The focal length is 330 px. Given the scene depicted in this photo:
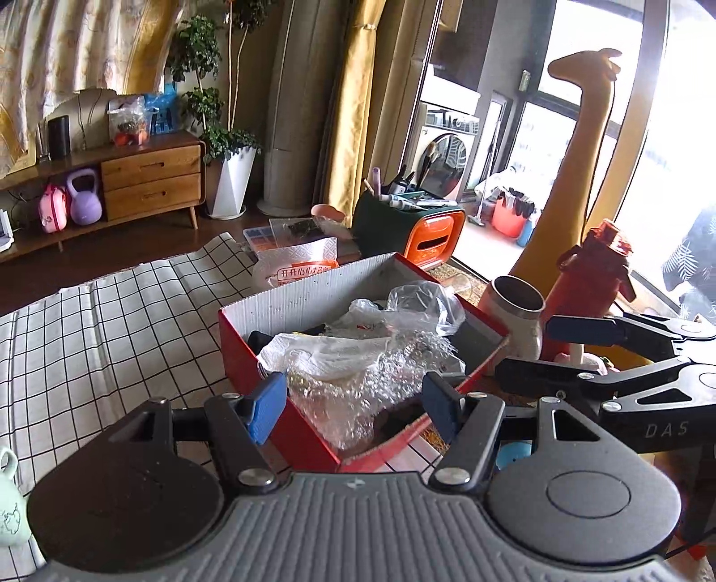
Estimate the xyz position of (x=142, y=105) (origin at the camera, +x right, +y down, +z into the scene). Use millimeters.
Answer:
(-977, -883, 1121)

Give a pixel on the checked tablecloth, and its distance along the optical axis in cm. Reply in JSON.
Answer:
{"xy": [112, 340], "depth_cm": 38.0}

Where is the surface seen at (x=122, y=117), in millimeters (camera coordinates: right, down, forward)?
(-1040, -805, 1067)

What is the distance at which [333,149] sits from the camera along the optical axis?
152.7 cm

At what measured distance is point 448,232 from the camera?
2.080 feet

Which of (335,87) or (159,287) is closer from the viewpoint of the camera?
(159,287)

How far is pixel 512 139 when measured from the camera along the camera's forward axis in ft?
8.054

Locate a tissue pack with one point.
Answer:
(300, 269)

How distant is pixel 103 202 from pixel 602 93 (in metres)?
1.965

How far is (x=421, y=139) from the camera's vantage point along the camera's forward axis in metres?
1.716

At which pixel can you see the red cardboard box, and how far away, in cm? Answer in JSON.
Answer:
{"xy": [300, 438], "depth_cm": 26.2}

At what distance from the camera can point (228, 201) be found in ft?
5.373

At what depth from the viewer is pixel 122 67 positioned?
0.986 metres

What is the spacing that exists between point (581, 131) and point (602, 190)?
0.939 ft

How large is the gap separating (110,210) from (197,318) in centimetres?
123.6

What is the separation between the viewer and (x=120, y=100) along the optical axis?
3.746 ft

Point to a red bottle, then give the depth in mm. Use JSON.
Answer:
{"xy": [586, 287], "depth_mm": 398}

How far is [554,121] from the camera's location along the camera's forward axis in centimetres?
212.1

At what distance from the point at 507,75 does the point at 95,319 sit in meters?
2.821

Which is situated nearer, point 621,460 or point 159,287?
point 621,460

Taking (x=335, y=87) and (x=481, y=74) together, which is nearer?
(x=335, y=87)

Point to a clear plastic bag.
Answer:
(421, 305)

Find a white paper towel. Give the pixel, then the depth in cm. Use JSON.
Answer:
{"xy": [322, 352], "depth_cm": 33.3}
